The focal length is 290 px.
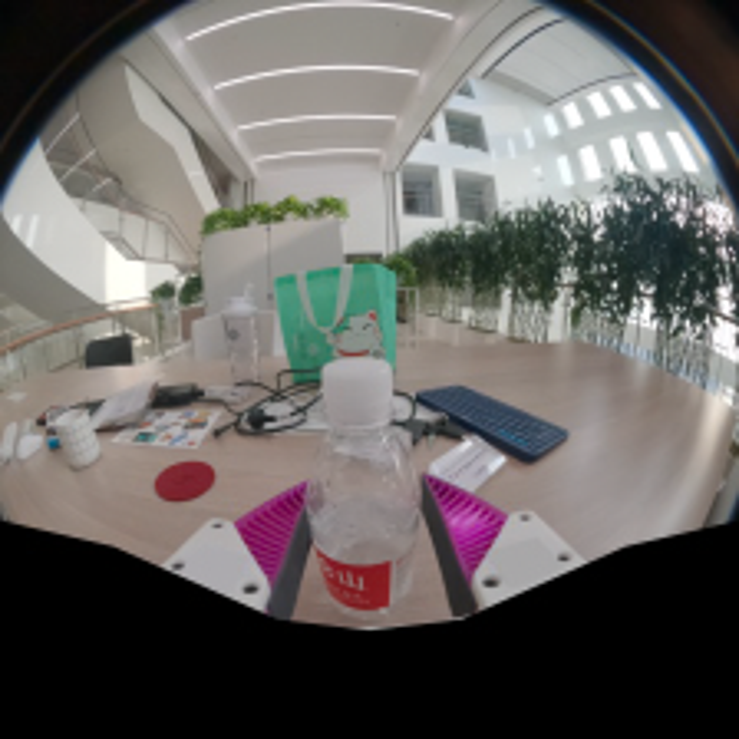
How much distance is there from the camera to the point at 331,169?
5.951 m

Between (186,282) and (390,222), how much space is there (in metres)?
5.206

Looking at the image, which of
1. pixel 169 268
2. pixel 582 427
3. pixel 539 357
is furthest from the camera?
pixel 169 268

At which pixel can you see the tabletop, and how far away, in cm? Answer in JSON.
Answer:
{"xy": [595, 397], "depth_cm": 49.4}

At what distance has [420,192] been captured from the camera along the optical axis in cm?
578.5

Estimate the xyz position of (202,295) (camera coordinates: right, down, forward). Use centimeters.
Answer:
(-175.4, -75.6, 256.6)

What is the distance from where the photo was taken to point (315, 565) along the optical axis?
18.6cm

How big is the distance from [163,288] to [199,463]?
3211mm

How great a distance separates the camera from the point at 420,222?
603.4 cm

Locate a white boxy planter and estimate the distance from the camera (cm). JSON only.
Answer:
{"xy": [272, 258], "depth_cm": 259.4}

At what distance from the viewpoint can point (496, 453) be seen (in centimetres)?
32.3

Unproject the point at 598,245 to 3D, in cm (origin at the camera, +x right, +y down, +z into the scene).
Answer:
(189.6, -101.8, 164.0)

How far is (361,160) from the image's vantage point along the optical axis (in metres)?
5.921

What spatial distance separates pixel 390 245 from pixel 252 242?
466.5cm

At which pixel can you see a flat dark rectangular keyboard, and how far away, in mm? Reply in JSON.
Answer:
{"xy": [493, 420], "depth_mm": 419}

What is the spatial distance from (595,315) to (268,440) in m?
2.476

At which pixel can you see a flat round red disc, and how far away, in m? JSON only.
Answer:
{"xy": [189, 483], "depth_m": 0.281}

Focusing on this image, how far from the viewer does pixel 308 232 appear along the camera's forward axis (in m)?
2.578

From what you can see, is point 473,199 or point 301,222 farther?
point 473,199

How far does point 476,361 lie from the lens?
0.817 m

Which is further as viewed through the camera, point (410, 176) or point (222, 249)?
point (410, 176)
